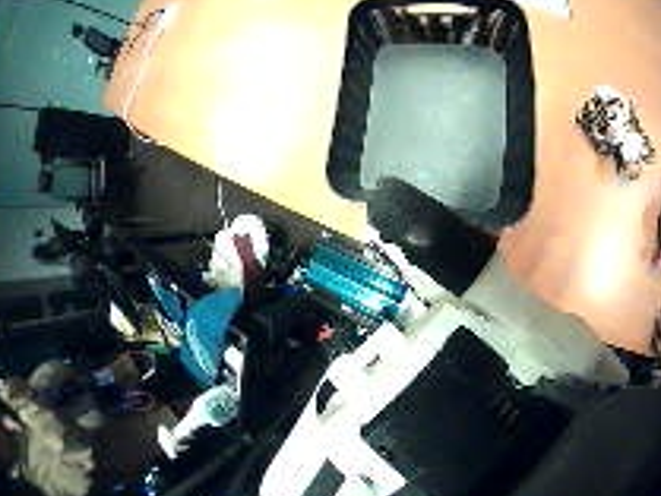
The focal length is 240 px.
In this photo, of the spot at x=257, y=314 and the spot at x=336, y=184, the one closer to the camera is the spot at x=336, y=184.
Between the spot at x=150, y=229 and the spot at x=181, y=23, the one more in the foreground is the spot at x=181, y=23.
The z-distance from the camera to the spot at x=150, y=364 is 25.5 inches.
